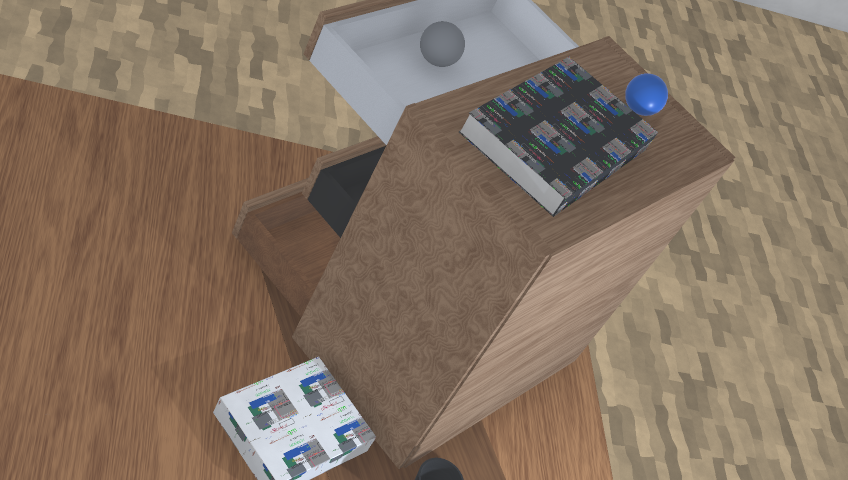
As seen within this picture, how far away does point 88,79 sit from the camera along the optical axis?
3.225m

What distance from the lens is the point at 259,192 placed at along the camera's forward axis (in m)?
1.943

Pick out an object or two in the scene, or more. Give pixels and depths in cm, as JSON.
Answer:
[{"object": "book", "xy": [558, 134], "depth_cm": 146.1}, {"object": "ball", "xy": [646, 94], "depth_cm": 157.3}]

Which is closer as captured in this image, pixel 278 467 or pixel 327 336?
pixel 278 467

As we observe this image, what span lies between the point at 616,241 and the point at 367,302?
0.348m

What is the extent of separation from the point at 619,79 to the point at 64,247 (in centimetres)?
83.2

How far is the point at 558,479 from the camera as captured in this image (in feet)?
5.864

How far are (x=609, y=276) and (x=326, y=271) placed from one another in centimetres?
39.4

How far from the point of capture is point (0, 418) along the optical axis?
151.7 centimetres

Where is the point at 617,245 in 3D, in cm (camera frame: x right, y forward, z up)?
(25.1, 154.0, -0.7)

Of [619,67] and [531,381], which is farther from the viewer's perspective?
[531,381]

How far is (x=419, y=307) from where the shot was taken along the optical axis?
1545 millimetres

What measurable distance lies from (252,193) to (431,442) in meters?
0.528

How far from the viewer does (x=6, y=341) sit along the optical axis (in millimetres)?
1592

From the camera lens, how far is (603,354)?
3.273 meters

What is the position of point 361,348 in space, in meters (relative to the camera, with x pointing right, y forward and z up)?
(-0.087, 1.661, -0.152)

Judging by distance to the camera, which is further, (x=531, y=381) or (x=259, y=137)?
(x=259, y=137)

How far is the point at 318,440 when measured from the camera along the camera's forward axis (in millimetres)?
1624
